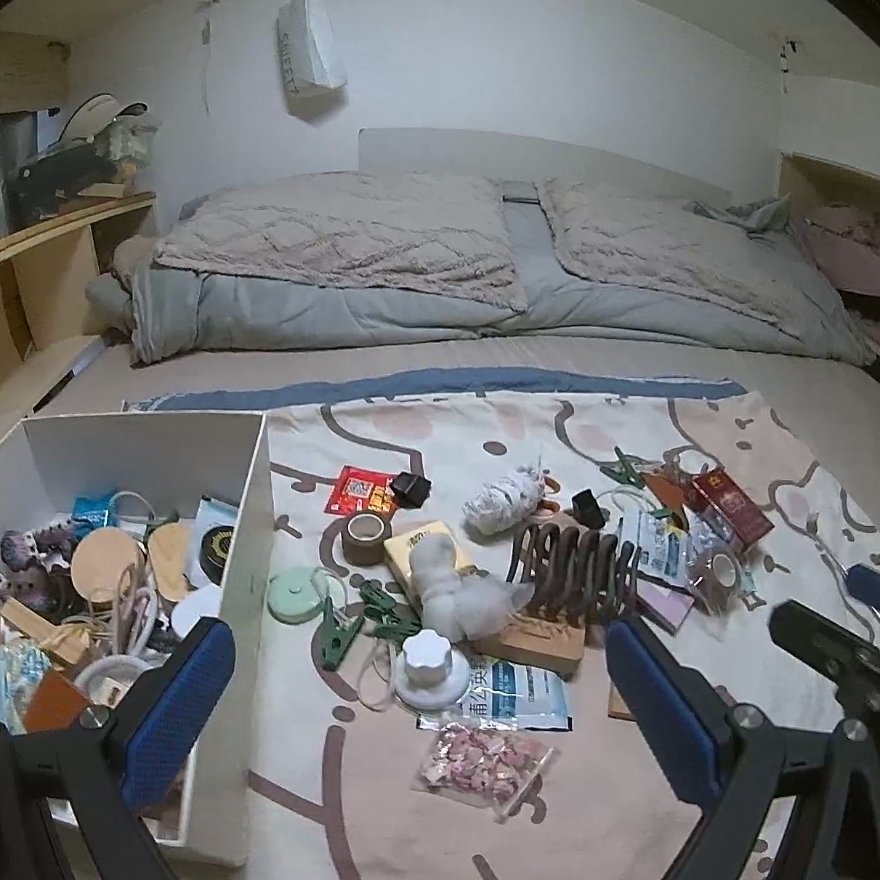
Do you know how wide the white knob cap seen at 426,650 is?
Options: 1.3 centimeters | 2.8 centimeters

2.8 centimeters

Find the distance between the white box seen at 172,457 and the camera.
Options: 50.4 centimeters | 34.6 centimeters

34.6 centimeters

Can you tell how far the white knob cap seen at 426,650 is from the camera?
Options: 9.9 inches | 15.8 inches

9.9 inches

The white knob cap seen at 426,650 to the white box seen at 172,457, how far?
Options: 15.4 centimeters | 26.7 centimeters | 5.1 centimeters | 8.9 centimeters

26.7 centimeters

